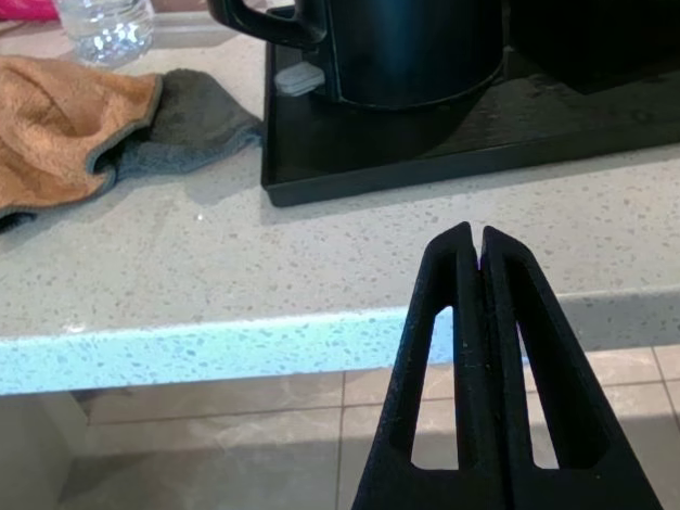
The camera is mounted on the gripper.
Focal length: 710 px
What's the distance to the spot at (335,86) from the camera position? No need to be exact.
47 centimetres.
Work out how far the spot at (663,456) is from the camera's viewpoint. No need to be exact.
119 centimetres.
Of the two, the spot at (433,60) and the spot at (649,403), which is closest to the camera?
The spot at (433,60).
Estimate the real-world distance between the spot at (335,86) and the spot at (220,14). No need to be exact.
9 centimetres.
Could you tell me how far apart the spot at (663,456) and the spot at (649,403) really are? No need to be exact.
11 centimetres.
